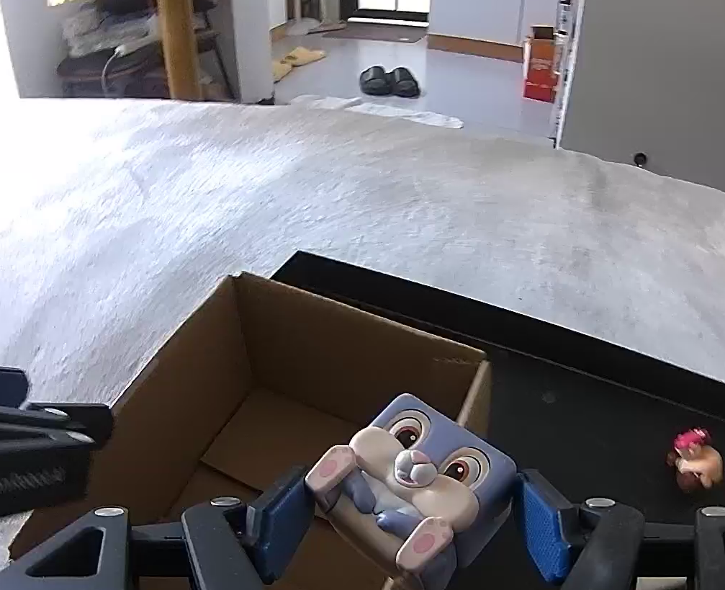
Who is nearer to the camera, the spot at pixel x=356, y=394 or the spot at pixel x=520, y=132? spot at pixel x=356, y=394
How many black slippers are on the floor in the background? There are two black slippers on the floor.
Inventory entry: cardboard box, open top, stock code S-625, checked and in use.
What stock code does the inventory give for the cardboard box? The stock code for the cardboard box is S-625.
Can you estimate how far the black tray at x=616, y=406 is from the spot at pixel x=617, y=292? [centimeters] 14
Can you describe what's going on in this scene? A gripper with blue pads is holding a blue and cream toy with an animal face above an open cardboard box. The box sits on a pale cloth-like surface next to a black tray with a small pink-topped figure in it. Behind them, a room with a light floor, slippers and a doorway can be seen.
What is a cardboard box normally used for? Storing or shipping things
